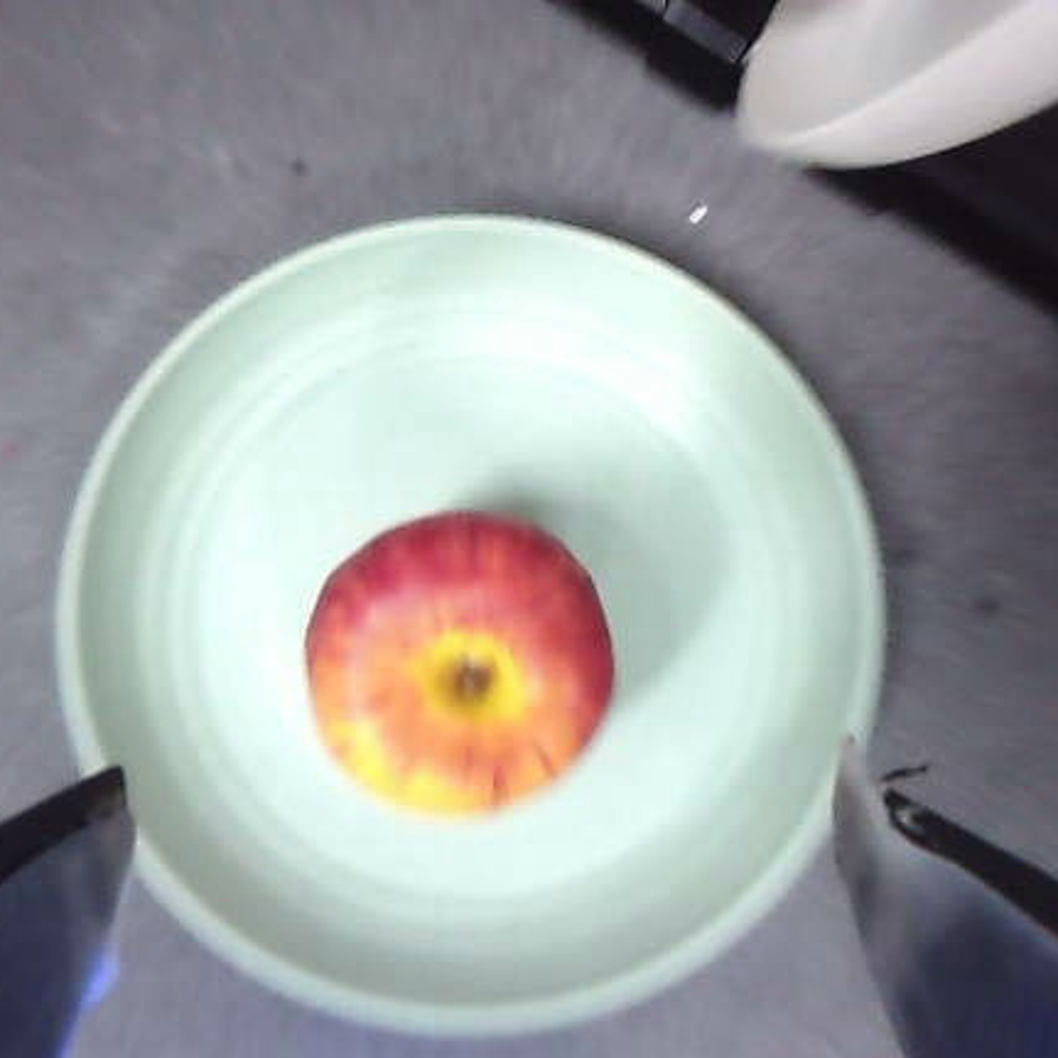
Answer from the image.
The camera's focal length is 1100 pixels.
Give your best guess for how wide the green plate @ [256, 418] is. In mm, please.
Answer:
That'd be about 203 mm.
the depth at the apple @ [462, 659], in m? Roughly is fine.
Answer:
0.23 m from the camera.
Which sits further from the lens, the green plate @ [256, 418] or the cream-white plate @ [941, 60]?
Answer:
The farther one is the green plate.
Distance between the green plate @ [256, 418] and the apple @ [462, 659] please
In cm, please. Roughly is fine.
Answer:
About 10 cm apart.
